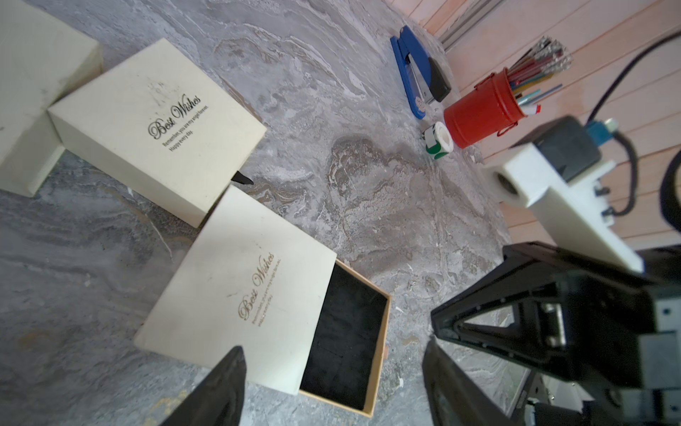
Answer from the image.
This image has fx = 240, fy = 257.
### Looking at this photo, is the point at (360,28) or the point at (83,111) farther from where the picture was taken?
The point at (360,28).

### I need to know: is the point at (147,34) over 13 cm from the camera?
Yes.

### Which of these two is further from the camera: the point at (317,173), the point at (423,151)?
The point at (423,151).

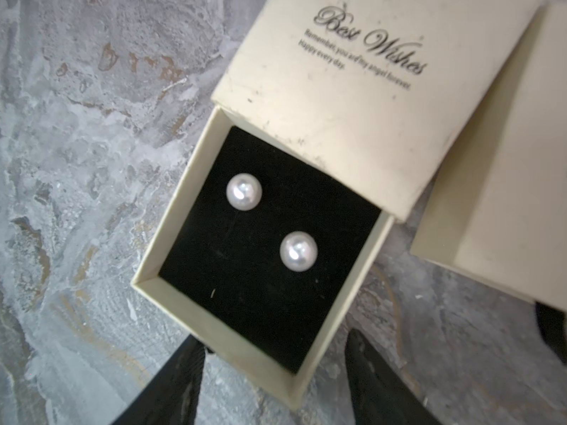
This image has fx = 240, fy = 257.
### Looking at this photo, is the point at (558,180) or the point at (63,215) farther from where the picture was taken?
The point at (63,215).

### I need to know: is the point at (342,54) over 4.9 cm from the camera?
Yes.

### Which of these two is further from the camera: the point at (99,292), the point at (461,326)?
The point at (99,292).

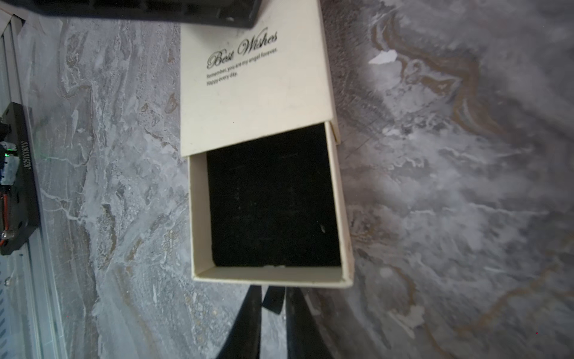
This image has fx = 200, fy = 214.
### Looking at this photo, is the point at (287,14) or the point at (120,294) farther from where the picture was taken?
The point at (120,294).

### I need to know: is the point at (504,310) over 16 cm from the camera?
No.

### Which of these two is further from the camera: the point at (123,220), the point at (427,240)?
The point at (123,220).

